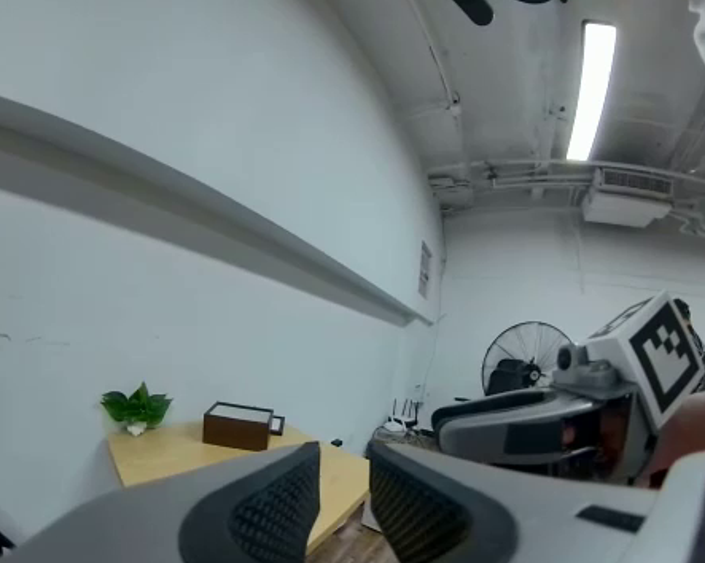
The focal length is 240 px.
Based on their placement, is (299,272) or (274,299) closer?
(274,299)

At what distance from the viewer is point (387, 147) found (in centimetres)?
187.4

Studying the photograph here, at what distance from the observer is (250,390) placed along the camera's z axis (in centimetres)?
90.9

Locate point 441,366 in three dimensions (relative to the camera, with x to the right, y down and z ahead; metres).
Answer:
(1.166, 1.078, 2.865)

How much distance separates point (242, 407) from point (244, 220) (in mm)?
684

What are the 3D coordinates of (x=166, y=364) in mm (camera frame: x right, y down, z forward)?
(-613, 252, 634)

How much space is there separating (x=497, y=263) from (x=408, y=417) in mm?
2351

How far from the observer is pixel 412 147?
2.467 metres

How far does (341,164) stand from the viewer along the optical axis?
4.228ft

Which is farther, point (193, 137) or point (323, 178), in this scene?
point (323, 178)

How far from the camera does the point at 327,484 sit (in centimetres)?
48.7

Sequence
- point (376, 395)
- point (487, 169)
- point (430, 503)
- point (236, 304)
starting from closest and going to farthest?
point (430, 503) → point (236, 304) → point (376, 395) → point (487, 169)

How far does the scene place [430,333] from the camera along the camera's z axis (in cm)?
301.0

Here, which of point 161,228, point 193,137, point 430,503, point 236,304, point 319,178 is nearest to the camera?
point 430,503

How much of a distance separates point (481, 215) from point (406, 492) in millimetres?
3976

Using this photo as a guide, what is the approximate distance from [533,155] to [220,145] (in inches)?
123.41

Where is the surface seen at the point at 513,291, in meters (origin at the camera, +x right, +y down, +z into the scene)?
(2.093, 0.075, 2.816)

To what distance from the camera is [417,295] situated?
2.422m

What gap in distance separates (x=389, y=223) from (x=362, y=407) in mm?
1466

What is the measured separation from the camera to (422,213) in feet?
8.688

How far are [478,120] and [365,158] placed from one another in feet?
5.177

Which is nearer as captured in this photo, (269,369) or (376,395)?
(269,369)

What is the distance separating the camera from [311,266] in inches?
50.76
